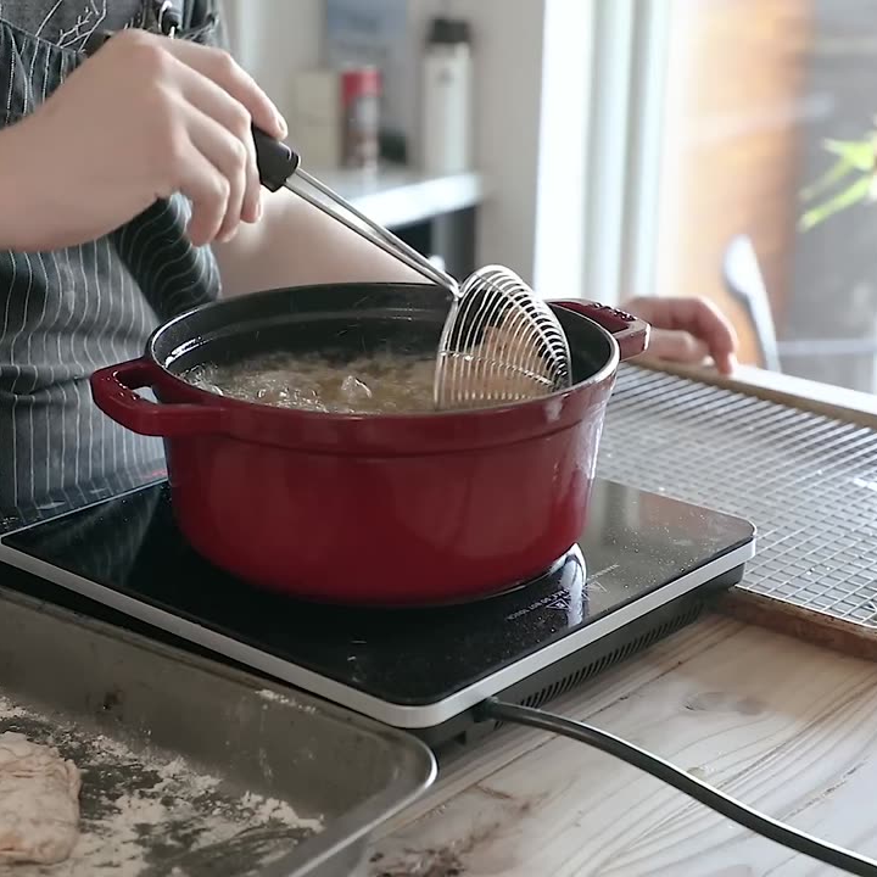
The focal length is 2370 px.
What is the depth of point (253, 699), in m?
1.172
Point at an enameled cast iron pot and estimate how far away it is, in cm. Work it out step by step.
Pixel: (376, 462)
Endpoints: (95, 401), (591, 476)
Apparent size = sqrt((591 - 95)^2 + (476 - 401)^2) = 502 px
Physical size ≈ 26.2 cm
Depth = focal length * physical size / apparent size = 2370 * 26.2 / 502 = 123.7 cm
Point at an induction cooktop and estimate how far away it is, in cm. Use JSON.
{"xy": [401, 648], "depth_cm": 122.8}
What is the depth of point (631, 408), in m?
1.730
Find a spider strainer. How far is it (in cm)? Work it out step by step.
Pixel: (478, 312)
Endpoints: (253, 138), (562, 387)
Apparent size = sqrt((562 - 253)^2 + (387 - 138)^2) = 397 px
Physical size ≈ 21.9 cm
Depth = focal length * physical size / apparent size = 2370 * 21.9 / 397 = 130.7 cm
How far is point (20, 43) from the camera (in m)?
1.465
